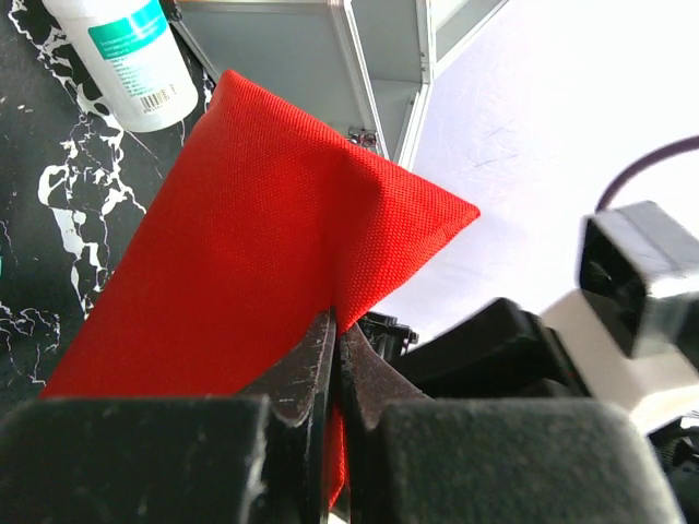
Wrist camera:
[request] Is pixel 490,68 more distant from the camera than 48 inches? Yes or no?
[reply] no
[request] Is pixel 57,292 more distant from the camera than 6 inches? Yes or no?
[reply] yes
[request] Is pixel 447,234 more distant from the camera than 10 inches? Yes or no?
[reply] no
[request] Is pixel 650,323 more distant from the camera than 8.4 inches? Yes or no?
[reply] no
